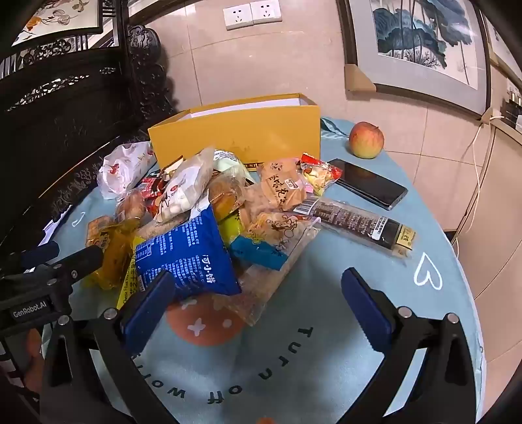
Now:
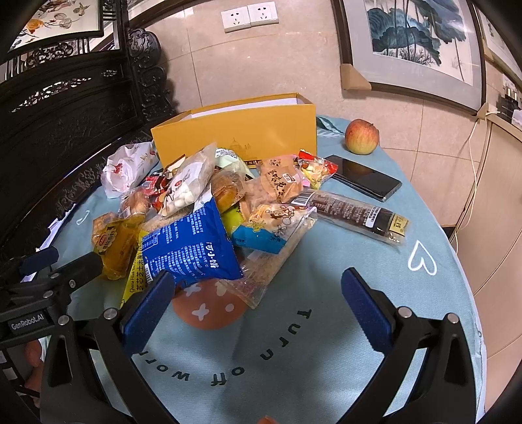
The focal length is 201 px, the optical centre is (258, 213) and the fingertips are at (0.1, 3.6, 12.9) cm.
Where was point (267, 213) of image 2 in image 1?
[268, 223]
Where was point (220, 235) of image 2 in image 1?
[217, 247]
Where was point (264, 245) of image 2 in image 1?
[264, 259]
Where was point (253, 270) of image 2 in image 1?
[252, 286]
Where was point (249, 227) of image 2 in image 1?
[248, 238]
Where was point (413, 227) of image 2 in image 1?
[420, 239]
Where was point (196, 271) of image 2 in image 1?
[191, 285]
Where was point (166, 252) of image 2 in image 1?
[160, 264]
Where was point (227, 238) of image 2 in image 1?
[225, 250]
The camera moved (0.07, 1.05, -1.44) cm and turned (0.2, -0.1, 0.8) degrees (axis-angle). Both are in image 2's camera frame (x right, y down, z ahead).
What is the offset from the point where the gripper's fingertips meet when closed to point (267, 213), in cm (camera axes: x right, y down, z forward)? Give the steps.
In image 1: (268, 223)
Lens distortion: small
With the camera's turn undone = (268, 223) rotated by (-0.2, 0.1, -0.8) degrees = (268, 224)
Parallax in y = 224 − 213 = 11 px
Pixels from centre = 224 − 213 = 11 px
Depth = (focal length × move down − pixels from centre × move ahead) / parallax = (201 × 1.05 − 11 × (-1.44)) / 11 = (211.05 − (-15.84)) / 11 = 226.89 / 11 = 20.6 cm
Right of the camera = (x − centre x) × depth / focal length = (267 − 258) × 20.6 / 201 = 0.9 cm
Down from the camera = (y − centre y) × depth / focal length = (213 − 213) × 20.6 / 201 = 0.0 cm
Offset = (right, down, depth) − fingertips = (0.9, 0.0, 20.6) − (0.1, 3.6, 12.9) = (0.8, -3.6, 7.7) cm
Would the fingertips close on that exact spot? no
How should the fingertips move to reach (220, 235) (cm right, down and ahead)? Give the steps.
In image 1: (217, 247)
Lens distortion: small
With the camera's turn undone = (217, 247) rotated by (-0.2, 0.1, -0.8) degrees = (218, 248)
Parallax in y = 248 − 235 = 13 px
Pixels from centre = 248 − 213 = 35 px
Depth = (focal length × move down − pixels from centre × move ahead) / parallax = (201 × 1.05 − 35 × (-1.44)) / 13 = (211.05 − (-50.4)) / 13 = 261.45 / 13 = 20.1 cm
Right of the camera = (x − centre x) × depth / focal length = (220 − 258) × 20.1 / 201 = -3.8 cm
Down from the camera = (y − centre y) × depth / focal length = (235 − 213) × 20.1 / 201 = 2.2 cm
Offset = (right, down, depth) − fingertips = (-3.8, 2.2, 20.1) − (0.1, 3.6, 12.9) = (-3.9, -1.4, 7.2) cm
Would the fingertips close on that exact spot? no
